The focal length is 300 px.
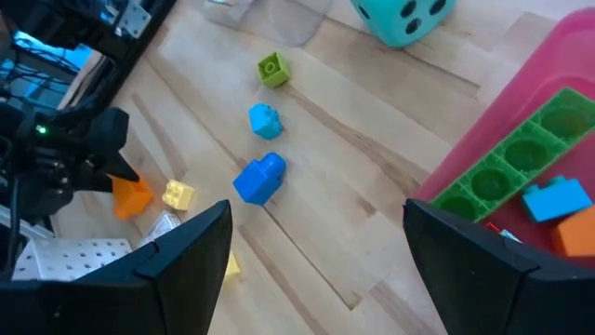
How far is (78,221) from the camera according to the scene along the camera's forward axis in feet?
1.790

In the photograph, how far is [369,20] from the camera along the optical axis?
297mm

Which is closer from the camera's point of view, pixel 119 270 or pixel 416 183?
pixel 119 270

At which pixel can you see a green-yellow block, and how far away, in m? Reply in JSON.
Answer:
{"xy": [271, 68], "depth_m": 0.377}

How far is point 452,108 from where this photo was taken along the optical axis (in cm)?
27.6

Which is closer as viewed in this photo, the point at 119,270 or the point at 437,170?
the point at 119,270

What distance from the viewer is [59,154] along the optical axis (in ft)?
1.170

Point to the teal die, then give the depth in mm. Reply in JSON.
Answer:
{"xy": [404, 19], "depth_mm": 270}

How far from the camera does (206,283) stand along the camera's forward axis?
0.268 feet

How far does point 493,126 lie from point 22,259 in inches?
20.98

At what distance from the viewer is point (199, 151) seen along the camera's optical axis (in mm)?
429

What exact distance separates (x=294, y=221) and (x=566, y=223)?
225 millimetres

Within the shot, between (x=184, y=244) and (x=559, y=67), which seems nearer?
(x=184, y=244)

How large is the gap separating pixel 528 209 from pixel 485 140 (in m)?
0.069

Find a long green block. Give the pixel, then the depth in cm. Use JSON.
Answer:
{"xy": [506, 153], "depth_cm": 22.1}

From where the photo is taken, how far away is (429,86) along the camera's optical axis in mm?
291

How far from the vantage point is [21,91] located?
2481 mm

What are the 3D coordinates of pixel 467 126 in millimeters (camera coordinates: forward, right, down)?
(267, 152, -36)

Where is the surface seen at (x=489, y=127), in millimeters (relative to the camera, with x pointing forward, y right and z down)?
(255, 165, -32)

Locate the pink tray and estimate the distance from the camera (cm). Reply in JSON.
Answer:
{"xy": [548, 75], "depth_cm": 24.3}

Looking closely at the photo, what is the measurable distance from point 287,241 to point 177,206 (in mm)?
168
